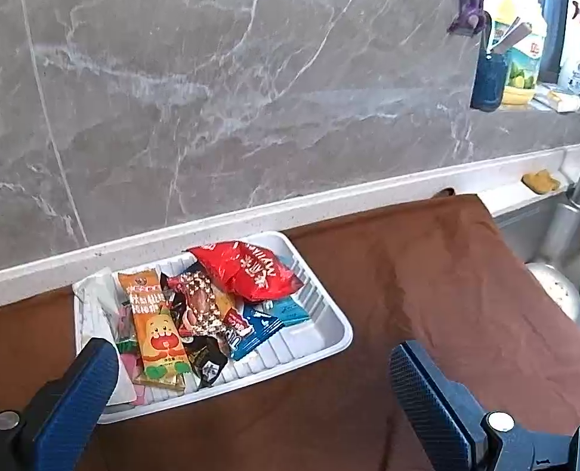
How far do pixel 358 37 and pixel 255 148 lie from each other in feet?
0.634

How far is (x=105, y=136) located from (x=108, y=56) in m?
0.087

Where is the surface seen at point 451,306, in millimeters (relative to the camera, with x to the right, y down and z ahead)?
(210, 90, 438)

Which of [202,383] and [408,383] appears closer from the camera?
[408,383]

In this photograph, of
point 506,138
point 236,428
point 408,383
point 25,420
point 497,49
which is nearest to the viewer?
point 25,420

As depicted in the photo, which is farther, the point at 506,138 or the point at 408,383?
the point at 506,138

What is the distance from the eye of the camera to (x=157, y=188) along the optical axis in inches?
16.17

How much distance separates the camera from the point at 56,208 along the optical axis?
36.2 centimetres

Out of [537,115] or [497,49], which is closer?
[497,49]

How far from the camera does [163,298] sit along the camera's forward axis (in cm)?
36.0

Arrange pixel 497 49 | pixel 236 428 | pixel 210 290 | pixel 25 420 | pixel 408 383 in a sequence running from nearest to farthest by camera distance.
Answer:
1. pixel 25 420
2. pixel 408 383
3. pixel 236 428
4. pixel 210 290
5. pixel 497 49

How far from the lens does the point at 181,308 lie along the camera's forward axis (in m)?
0.357

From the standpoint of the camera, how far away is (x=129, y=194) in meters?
0.397

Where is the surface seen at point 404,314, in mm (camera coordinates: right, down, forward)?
(139, 94, 424)

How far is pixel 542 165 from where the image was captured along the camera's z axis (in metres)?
0.770

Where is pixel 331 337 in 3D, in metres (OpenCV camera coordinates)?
(0.046, 0.110, 0.388)

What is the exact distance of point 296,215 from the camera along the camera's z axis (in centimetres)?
50.9

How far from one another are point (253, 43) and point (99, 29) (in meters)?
0.161

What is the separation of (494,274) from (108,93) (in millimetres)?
556

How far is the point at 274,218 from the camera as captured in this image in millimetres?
495

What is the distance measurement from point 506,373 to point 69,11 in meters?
0.601

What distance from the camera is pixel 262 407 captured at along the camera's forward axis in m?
0.328

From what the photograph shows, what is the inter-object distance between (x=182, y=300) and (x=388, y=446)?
0.254 meters
